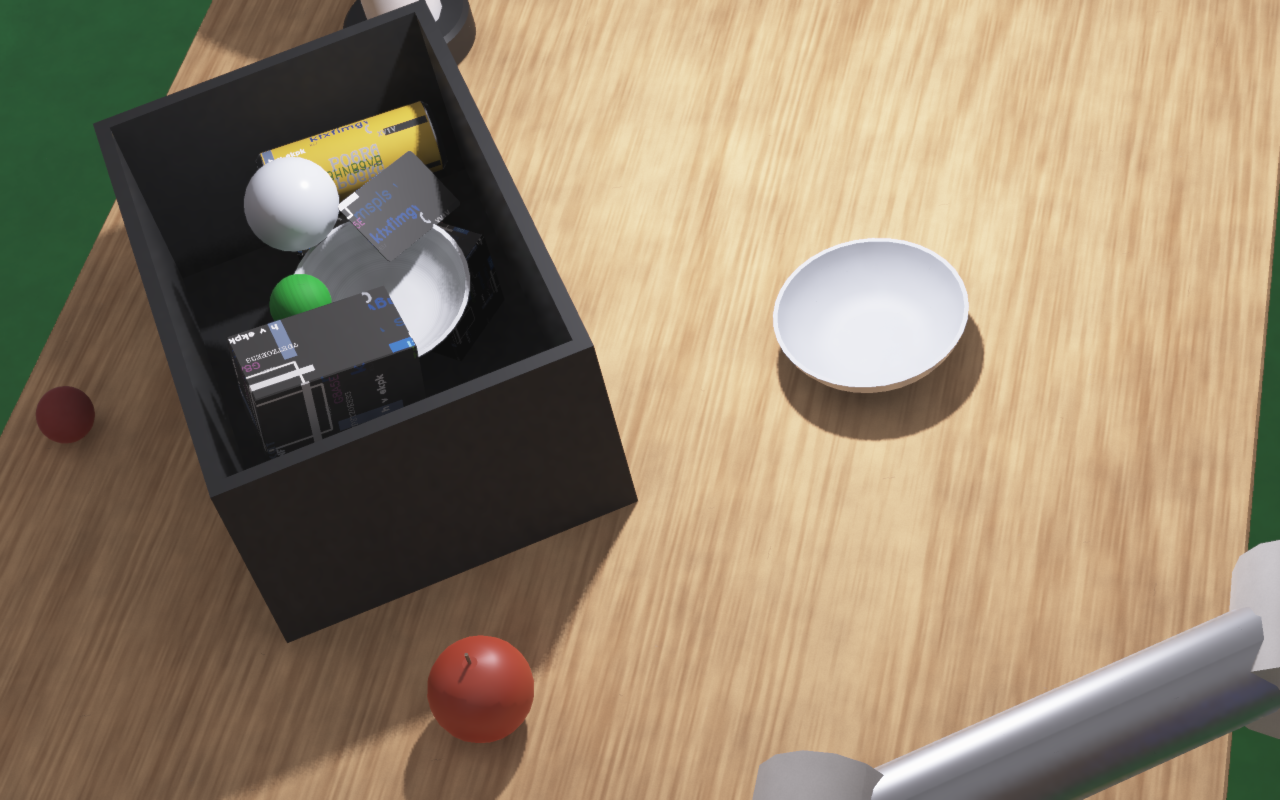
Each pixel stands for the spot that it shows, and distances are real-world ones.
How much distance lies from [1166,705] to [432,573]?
62.3cm

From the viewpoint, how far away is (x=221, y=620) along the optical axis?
5.246 feet

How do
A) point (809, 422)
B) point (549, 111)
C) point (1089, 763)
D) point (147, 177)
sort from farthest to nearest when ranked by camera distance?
point (549, 111), point (147, 177), point (809, 422), point (1089, 763)

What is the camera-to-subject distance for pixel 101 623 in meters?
1.615

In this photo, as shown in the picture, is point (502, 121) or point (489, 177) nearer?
point (489, 177)

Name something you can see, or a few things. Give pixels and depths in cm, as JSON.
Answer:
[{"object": "bowl", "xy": [871, 314], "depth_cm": 166.7}, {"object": "box", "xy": [326, 370], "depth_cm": 149.1}]

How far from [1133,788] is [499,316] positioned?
599mm

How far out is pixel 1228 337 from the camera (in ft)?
5.267

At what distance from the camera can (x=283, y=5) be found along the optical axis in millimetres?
2002

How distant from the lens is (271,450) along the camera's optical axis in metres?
1.510

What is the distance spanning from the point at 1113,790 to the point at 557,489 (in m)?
0.418

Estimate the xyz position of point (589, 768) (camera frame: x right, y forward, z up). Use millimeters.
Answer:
(-32, 1476, -236)

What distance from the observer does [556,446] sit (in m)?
1.530

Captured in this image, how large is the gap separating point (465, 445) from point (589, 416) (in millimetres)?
85

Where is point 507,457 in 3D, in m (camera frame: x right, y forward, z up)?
(-0.087, 1.520, -0.038)

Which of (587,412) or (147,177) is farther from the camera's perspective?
(147,177)

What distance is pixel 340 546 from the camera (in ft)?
5.002

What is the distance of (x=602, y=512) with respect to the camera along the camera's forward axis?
1597 mm
